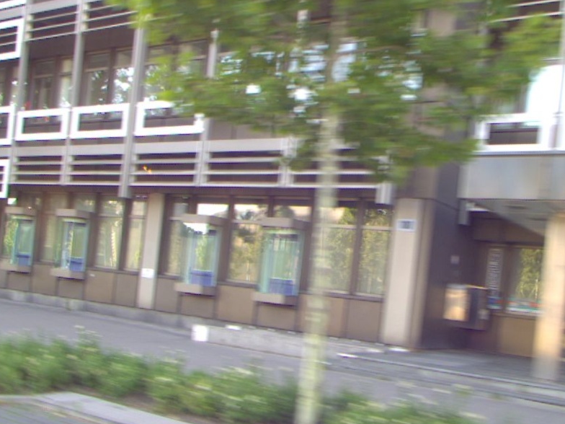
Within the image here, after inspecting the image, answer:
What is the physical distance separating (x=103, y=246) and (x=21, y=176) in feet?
10.1

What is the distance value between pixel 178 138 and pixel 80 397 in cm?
1185

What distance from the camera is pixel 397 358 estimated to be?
1280 centimetres

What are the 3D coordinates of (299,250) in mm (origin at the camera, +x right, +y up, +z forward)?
(401, -863, 16486)

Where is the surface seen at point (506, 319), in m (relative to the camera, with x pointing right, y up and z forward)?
(5.28, -2.42, 16.35)

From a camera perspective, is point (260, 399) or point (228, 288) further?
point (228, 288)

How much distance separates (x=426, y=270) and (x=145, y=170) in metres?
8.75

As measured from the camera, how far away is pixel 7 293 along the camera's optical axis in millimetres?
22852

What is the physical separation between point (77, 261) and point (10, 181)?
9.89ft

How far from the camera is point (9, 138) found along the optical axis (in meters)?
21.8

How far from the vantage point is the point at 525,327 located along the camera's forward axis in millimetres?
16090

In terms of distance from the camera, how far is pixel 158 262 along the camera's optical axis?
19.1m

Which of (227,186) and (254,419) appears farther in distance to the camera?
(227,186)

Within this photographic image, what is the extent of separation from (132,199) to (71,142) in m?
2.18

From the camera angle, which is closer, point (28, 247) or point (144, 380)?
point (144, 380)

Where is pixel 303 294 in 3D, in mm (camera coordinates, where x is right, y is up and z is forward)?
(467, -1829, 16263)

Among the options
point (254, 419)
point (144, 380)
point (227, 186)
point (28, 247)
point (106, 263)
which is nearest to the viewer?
point (254, 419)

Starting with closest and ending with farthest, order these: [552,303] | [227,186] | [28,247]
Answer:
[552,303] < [227,186] < [28,247]

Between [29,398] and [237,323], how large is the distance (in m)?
9.74

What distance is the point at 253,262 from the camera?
19.7m

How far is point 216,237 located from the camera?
59.6 ft

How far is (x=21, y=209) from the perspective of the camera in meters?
22.1

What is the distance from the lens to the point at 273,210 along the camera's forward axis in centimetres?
1731
